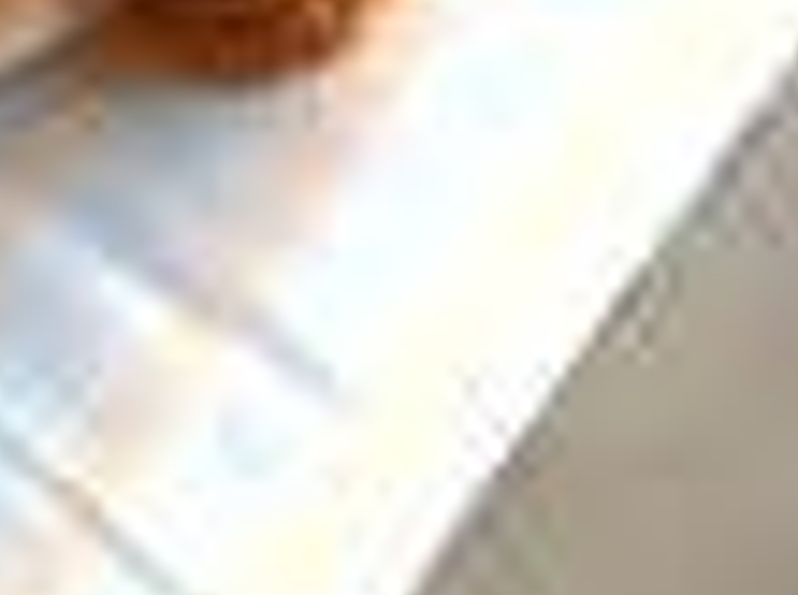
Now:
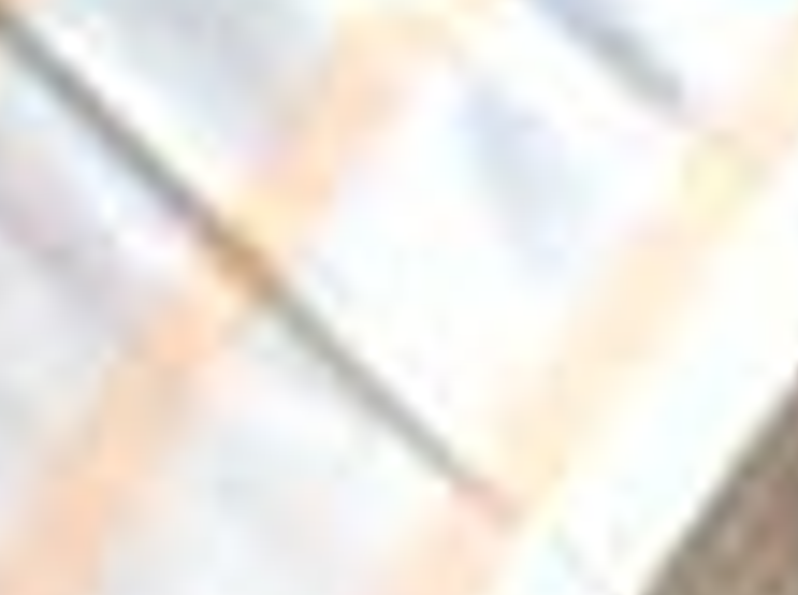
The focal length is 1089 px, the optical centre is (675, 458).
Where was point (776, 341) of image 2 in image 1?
[415, 535]
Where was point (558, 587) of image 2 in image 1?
out of view
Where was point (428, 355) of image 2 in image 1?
[196, 556]
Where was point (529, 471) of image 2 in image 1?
out of view
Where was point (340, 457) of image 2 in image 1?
out of view
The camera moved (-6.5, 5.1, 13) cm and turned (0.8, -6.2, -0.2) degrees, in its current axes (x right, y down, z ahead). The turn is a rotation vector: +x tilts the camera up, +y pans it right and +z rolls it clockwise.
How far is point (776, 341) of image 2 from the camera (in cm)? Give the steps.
Same point in image 1: (415, 535)
Lens distortion: small
With the camera's turn undone = (415, 535) rotated by (-0.8, 6.2, 0.2) degrees = (536, 548)
Shift in x = 536 - 776 = -240 px
Pixels from centre = 536 - 675 = -139 px
Depth = (focal length * move right - pixels from centre * move ahead) / shift = (1089 * (-6.5) - (-139) * 13) / (-240) = (-7078.5 - (-1807)) / (-240) = -5271.5 / (-240) = 22.0 cm
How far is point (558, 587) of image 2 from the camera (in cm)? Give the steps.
Same point in image 1: out of view, so can't triangulate
Depth: about 21.3 cm
